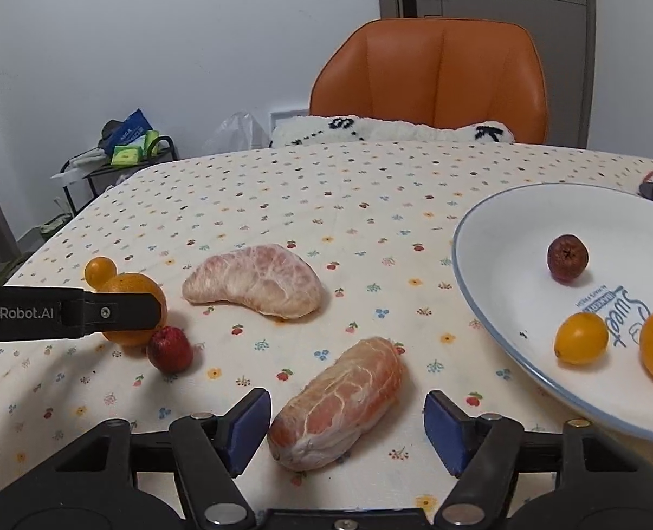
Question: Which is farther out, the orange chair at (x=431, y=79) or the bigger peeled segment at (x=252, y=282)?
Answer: the orange chair

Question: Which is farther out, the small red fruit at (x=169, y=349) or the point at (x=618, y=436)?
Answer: the small red fruit at (x=169, y=349)

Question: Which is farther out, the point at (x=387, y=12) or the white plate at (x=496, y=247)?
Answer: the point at (x=387, y=12)

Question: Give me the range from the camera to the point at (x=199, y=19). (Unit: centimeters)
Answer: roughly 148.0 cm

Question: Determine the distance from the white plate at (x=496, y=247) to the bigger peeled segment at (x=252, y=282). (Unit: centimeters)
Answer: roughly 14.4 cm

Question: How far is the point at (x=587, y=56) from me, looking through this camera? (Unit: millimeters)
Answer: roughly 1269 mm

